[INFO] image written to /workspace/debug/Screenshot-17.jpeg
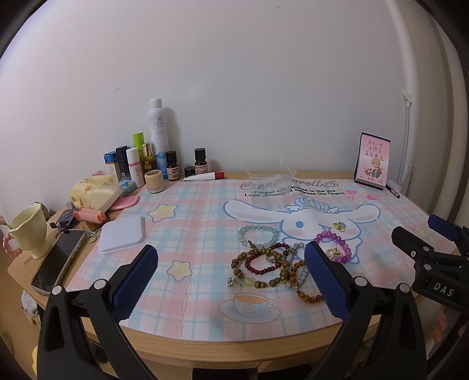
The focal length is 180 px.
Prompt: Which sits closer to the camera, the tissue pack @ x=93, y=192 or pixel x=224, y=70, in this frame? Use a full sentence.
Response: The tissue pack @ x=93, y=192 and pixel x=224, y=70 differ in depth, and the closer of them is the tissue pack @ x=93, y=192.

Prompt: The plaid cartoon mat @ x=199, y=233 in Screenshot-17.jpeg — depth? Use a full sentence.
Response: Seen from the camera, the plaid cartoon mat @ x=199, y=233 in Screenshot-17.jpeg lies at a depth of 285 millimetres.

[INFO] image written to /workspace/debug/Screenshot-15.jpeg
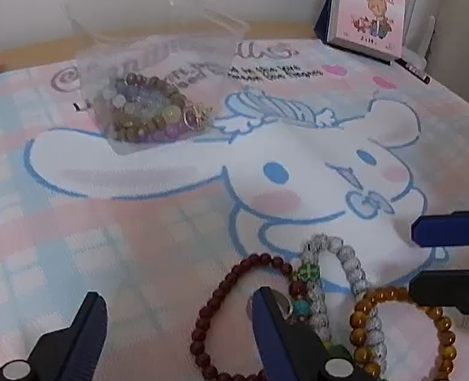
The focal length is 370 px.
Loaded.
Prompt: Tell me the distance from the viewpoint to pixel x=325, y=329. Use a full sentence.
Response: By my estimate, pixel x=325, y=329 is 145 millimetres from the camera.

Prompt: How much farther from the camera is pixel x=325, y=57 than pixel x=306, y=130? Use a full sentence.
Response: Depth-wise, pixel x=325, y=57 exceeds pixel x=306, y=130 by 142 millimetres.

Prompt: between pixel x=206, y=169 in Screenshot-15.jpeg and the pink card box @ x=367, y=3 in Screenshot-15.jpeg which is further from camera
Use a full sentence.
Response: Between pixel x=206, y=169 in Screenshot-15.jpeg and the pink card box @ x=367, y=3 in Screenshot-15.jpeg, the greater distance from the camera belongs to the pink card box @ x=367, y=3 in Screenshot-15.jpeg.

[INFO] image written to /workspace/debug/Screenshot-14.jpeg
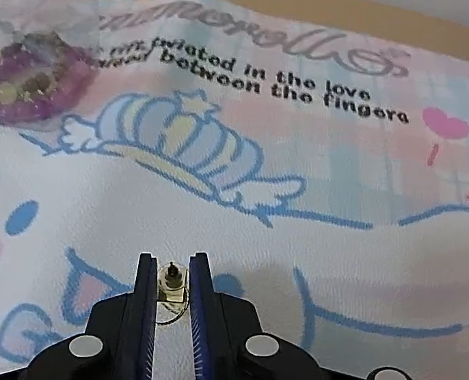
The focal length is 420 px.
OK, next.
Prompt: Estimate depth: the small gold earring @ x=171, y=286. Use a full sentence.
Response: The small gold earring @ x=171, y=286 is at a depth of 146 millimetres.

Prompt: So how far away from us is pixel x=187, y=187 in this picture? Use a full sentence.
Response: Pixel x=187, y=187 appears at a camera distance of 180 millimetres.

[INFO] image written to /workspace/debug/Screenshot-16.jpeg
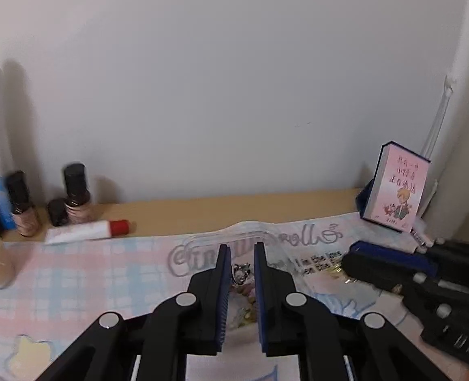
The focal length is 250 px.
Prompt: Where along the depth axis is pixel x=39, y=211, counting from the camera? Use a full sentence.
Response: From the viewpoint of this photo, pixel x=39, y=211 is 281 millimetres away.

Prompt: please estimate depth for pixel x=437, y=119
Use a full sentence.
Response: In this image, the depth of pixel x=437, y=119 is roughly 550 millimetres.

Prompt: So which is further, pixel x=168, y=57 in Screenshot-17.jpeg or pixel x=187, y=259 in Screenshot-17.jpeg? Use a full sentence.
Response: Ranking pixel x=168, y=57 in Screenshot-17.jpeg and pixel x=187, y=259 in Screenshot-17.jpeg by depth, the farther comes out as pixel x=168, y=57 in Screenshot-17.jpeg.

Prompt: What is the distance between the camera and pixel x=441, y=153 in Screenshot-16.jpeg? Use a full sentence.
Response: The estimated depth of pixel x=441, y=153 in Screenshot-16.jpeg from the camera is 545 millimetres.

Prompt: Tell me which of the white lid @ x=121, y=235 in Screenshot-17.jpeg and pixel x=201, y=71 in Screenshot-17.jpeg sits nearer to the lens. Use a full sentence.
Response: The white lid @ x=121, y=235 in Screenshot-17.jpeg and pixel x=201, y=71 in Screenshot-17.jpeg differ in depth, and the closer of them is the white lid @ x=121, y=235 in Screenshot-17.jpeg.

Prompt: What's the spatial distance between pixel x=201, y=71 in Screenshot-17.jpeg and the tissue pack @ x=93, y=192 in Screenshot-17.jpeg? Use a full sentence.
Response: Pixel x=201, y=71 in Screenshot-17.jpeg and the tissue pack @ x=93, y=192 in Screenshot-17.jpeg sit about 437 millimetres from each other.

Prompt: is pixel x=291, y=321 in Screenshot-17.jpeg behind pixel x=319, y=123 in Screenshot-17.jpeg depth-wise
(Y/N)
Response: N

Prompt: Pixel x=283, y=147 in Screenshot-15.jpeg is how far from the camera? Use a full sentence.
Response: Relative to the camera, pixel x=283, y=147 in Screenshot-15.jpeg sits at a depth of 241 millimetres.

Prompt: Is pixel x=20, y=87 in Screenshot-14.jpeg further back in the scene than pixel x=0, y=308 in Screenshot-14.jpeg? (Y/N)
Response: Y

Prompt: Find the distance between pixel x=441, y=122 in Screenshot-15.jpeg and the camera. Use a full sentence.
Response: By my estimate, pixel x=441, y=122 in Screenshot-15.jpeg is 361 millimetres from the camera.

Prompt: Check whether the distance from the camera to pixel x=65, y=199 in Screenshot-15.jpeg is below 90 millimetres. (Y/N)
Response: N

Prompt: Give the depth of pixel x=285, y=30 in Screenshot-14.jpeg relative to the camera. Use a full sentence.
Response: By my estimate, pixel x=285, y=30 in Screenshot-14.jpeg is 276 millimetres from the camera.

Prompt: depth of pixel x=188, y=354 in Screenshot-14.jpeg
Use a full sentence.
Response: The camera is separated from pixel x=188, y=354 in Screenshot-14.jpeg by 135 millimetres.

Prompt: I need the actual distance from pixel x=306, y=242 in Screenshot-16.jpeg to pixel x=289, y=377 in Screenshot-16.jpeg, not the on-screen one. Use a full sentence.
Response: The direct distance between pixel x=306, y=242 in Screenshot-16.jpeg and pixel x=289, y=377 in Screenshot-16.jpeg works out to 202 millimetres.

